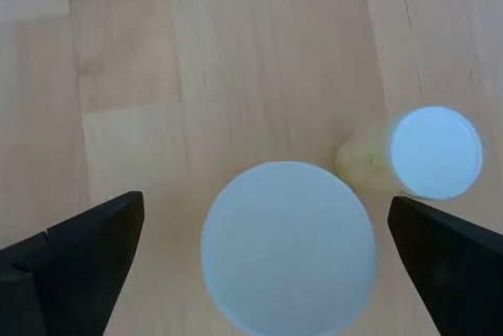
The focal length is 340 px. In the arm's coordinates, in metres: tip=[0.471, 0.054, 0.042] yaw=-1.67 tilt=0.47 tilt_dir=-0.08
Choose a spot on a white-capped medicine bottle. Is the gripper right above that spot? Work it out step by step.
White-capped medicine bottle: at (288, 248)
Going straight down, the gripper lands at: (267, 210)
Offset right in the picture ≈ 0.003 m
Offset up in the picture ≈ -0.008 m
Picture right, in the arm's axes = (cos(yaw), sin(yaw)) = (cos(-1.67), sin(-1.67)) = (-0.099, -0.995)
Picture up, in the arm's axes = (-sin(yaw), cos(yaw)) = (0.995, -0.099)
Move = offset right × picture right + offset up × picture up = 0.003 × (-0.099, -0.995) + (-0.008) × (0.995, -0.099) = (-0.008, -0.002) m
Goal = tip + move = (0.471, 0.054) + (-0.008, -0.002) = (0.463, 0.052) m
Distance to move = √((-0.008)² + (-0.002)²) = 0.008 m
Lined up (within 0.02 m)? 0.008 < 0.02, so yes
